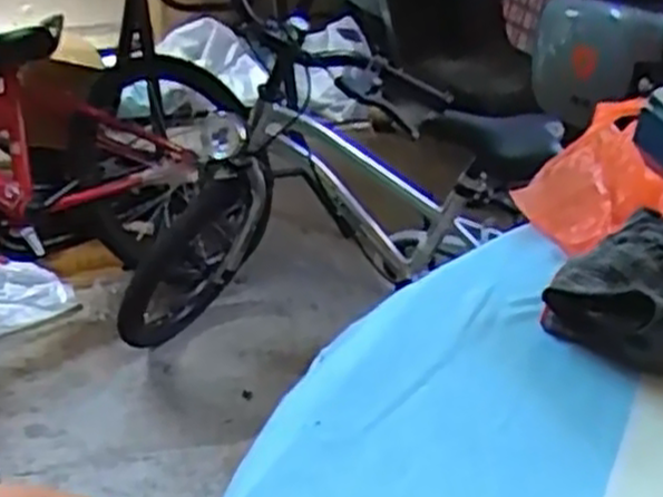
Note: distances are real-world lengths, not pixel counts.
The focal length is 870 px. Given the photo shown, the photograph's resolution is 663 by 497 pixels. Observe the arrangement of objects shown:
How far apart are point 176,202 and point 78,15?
964 millimetres

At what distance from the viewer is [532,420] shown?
452 mm

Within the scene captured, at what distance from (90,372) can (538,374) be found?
1412 mm

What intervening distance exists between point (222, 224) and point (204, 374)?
36.0 centimetres

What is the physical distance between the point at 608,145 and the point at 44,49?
1.591 meters

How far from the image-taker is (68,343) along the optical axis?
5.767ft

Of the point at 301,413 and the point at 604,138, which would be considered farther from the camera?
the point at 604,138

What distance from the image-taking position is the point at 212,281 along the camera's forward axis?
1805mm

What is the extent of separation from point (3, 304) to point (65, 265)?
0.203 meters

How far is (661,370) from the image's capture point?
48.6 cm

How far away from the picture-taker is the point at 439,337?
1.630 ft

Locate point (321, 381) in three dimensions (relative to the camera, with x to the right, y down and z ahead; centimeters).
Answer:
(-0.5, 7.2, 46.5)

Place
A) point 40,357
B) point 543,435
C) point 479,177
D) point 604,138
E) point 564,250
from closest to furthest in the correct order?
point 543,435 < point 564,250 < point 604,138 < point 479,177 < point 40,357

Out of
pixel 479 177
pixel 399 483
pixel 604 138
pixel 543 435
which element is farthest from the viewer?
pixel 479 177

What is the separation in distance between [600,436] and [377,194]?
3.912 ft

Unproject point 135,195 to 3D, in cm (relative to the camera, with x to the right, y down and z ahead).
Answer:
(-43.8, -11.6, 196.1)

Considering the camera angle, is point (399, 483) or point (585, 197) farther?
point (585, 197)

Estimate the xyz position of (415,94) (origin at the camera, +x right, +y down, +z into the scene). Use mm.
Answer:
(128, -235, 1364)

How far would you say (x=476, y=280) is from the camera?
54.5 centimetres

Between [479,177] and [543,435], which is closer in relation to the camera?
[543,435]

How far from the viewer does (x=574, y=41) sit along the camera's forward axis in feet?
7.107

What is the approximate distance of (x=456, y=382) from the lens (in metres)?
0.469

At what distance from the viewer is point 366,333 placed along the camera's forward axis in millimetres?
507
